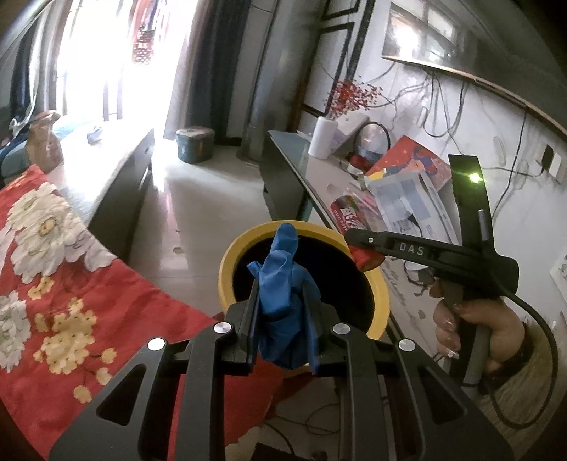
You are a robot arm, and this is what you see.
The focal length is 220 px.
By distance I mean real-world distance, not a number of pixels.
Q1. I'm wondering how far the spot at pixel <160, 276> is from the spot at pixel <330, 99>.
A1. roughly 1446 mm

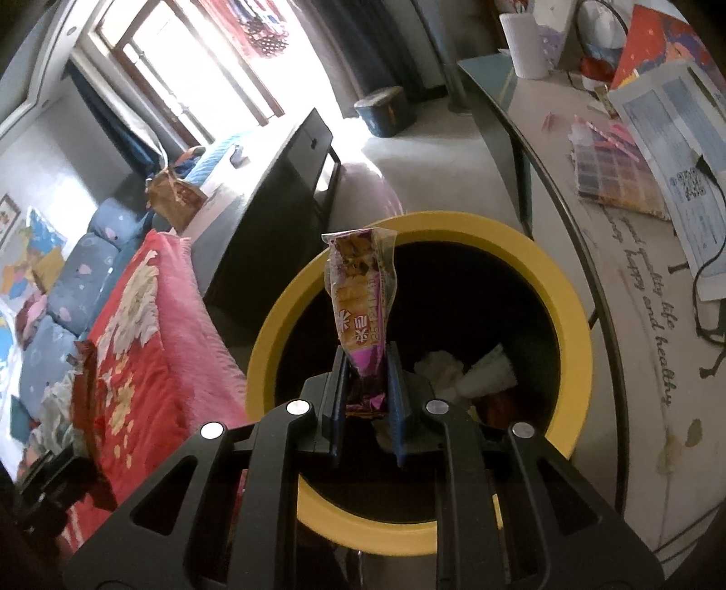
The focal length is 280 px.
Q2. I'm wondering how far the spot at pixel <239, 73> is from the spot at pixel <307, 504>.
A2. roughly 2613 mm

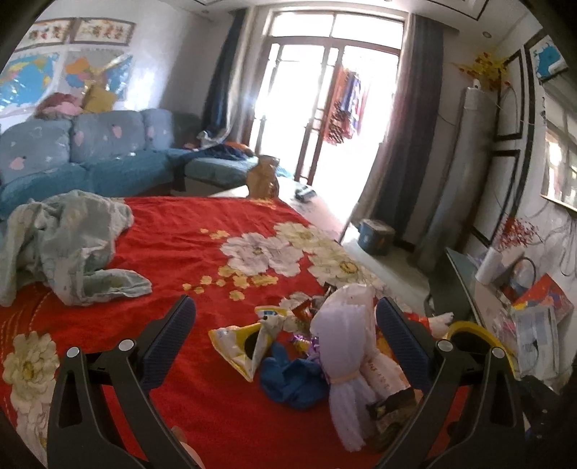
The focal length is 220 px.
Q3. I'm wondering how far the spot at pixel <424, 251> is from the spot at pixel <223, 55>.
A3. roughly 3202 mm

